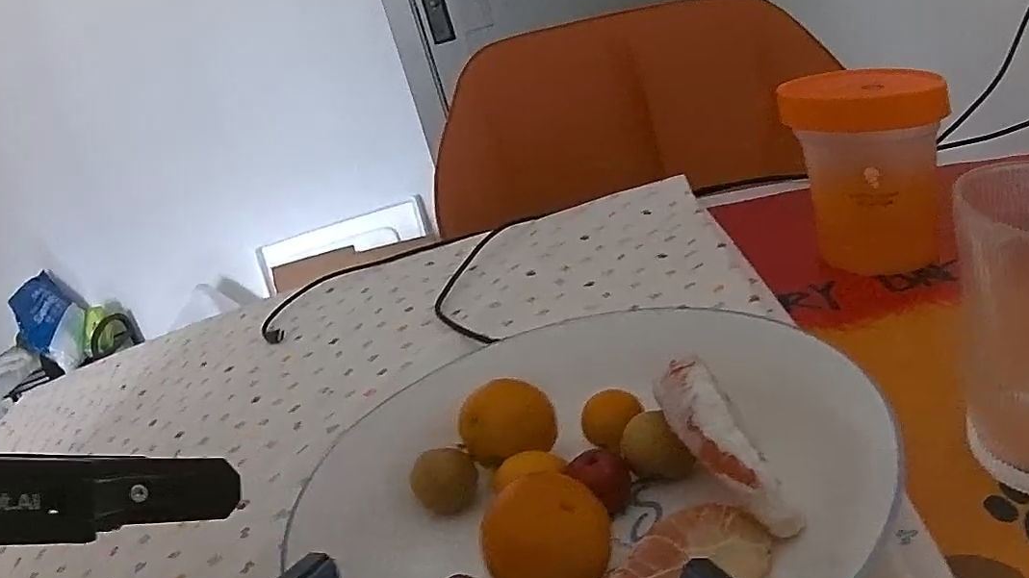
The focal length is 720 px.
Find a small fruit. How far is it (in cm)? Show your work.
Pixel: (444, 479)
Edges: (441, 448), (445, 515)
Size in the image = √((445 − 441)² + (515 − 448)²) = 67 px
True size ≈ 2.5 cm
Distance = focal length × true size / size in the image = 720 × 2.5 / 67 = 26.9 cm
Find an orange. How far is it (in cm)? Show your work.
Pixel: (545, 535)
Edges: (480, 540), (610, 540)
Size in the image = 610 − 480 = 130 px
True size ≈ 3.9 cm
Distance = focal length × true size / size in the image = 720 × 3.9 / 130 = 21.6 cm
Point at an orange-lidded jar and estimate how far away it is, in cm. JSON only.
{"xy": [866, 127], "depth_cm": 31.4}
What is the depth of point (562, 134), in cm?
71.2
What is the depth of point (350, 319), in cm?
50.0
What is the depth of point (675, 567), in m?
0.19
